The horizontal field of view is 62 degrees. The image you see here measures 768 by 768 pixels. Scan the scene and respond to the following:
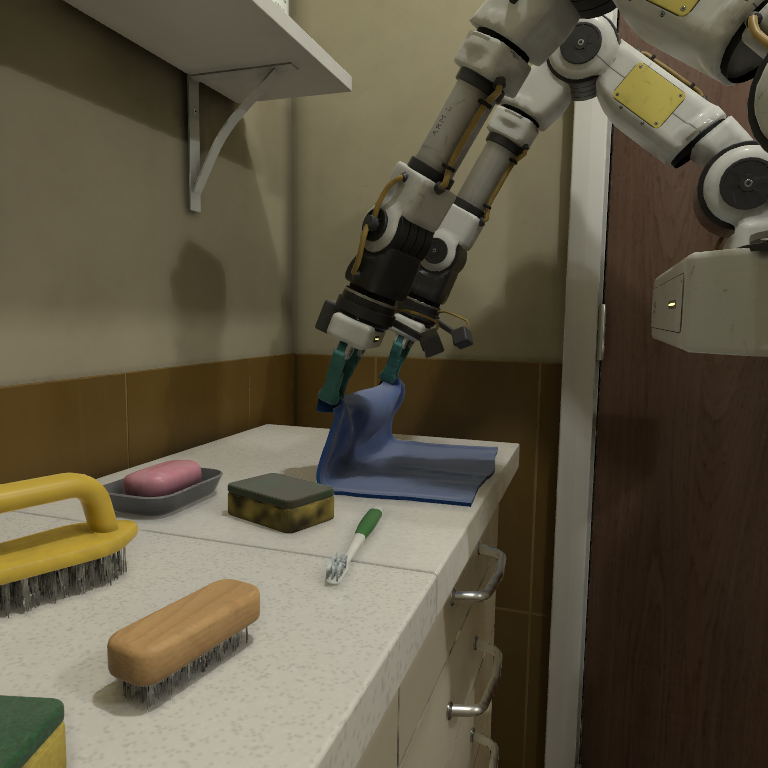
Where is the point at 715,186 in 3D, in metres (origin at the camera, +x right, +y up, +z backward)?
(0.396, 0.236, -0.757)

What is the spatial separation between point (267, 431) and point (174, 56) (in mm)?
579

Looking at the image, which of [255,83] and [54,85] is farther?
[255,83]

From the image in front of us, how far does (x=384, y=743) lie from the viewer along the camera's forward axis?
0.491 meters

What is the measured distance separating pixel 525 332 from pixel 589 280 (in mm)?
149

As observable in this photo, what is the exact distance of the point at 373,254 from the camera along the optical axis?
2.249 feet

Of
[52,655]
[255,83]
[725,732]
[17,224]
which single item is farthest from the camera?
[725,732]

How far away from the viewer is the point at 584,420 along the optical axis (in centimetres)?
103.6

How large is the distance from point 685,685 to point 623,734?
140mm

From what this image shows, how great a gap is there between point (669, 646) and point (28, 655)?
0.990 meters

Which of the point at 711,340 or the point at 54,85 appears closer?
the point at 711,340

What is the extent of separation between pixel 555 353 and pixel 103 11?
813 millimetres

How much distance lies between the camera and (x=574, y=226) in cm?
101.0

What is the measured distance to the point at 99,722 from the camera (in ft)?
1.033

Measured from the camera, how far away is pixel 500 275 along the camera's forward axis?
1117mm

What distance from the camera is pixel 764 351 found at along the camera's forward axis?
0.461m

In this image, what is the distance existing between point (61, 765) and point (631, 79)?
0.876 meters

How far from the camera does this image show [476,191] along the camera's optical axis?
2.890 feet

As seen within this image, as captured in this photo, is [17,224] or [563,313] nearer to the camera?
[17,224]

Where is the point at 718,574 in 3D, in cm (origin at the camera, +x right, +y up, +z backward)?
(53.2, -30.3, -100.7)

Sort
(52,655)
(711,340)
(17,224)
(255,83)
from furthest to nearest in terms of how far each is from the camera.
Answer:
(255,83) > (17,224) > (711,340) > (52,655)

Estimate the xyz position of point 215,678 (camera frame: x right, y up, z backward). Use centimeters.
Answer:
(-9.4, -16.5, -35.4)

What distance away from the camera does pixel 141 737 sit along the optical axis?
0.998 ft
